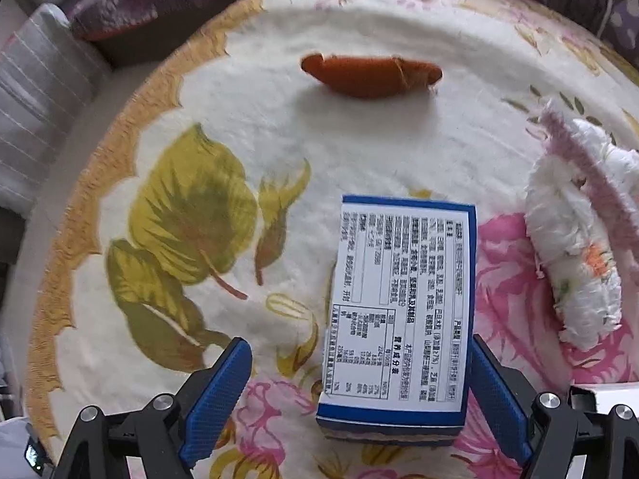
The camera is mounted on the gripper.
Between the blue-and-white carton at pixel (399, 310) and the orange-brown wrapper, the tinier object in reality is the orange-brown wrapper.
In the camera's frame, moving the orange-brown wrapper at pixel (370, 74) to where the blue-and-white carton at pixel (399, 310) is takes 8 millimeters right, 120 millimeters down and 30 millimeters back.
